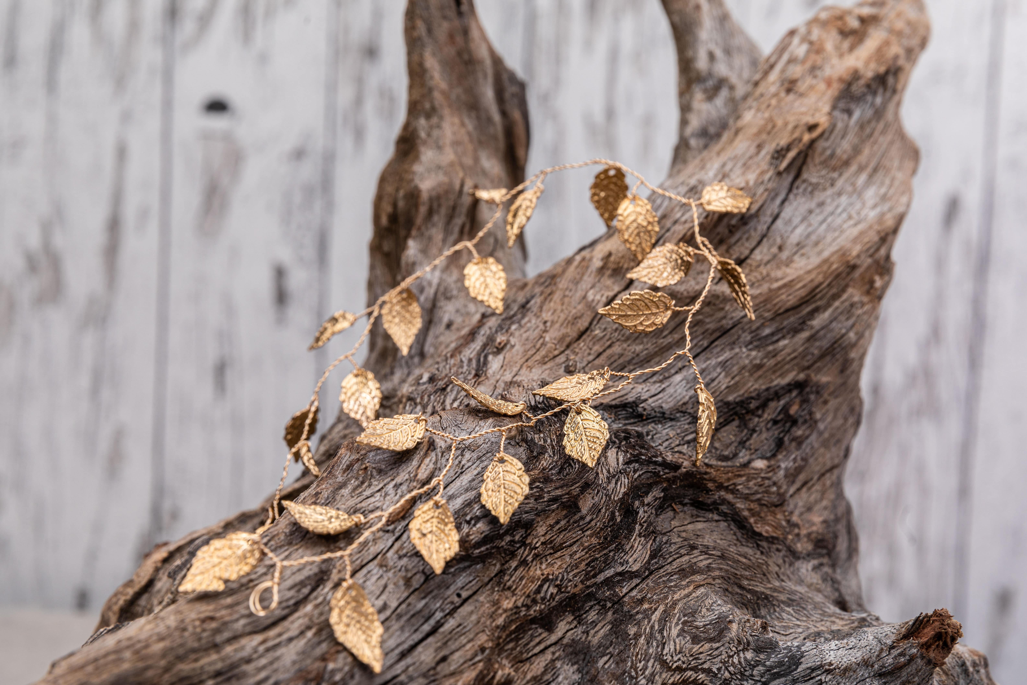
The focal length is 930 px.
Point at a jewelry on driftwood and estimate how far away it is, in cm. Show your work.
Pixel: (412, 426)
Endpoints: (182, 591), (732, 188)
Size in pixels = √((732 - 182)² + (591 - 188)²) = 682 px
True size ≈ 19.9 cm
Depth = focal length · true size / size in pixels = 930 · 19.9 / 682 = 27.1 cm
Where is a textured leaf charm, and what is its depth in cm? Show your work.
Pixel: (357, 624)
Endpoints: (341, 584), (377, 672)
Size in pixels = √((377 - 341)² + (672 - 584)²) = 95 px
True size ≈ 2.3 cm
Depth = focal length · true size / size in pixels = 930 · 2.3 / 95 = 22.5 cm
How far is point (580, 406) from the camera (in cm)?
26.4
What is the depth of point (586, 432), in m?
0.259
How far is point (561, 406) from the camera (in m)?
0.268
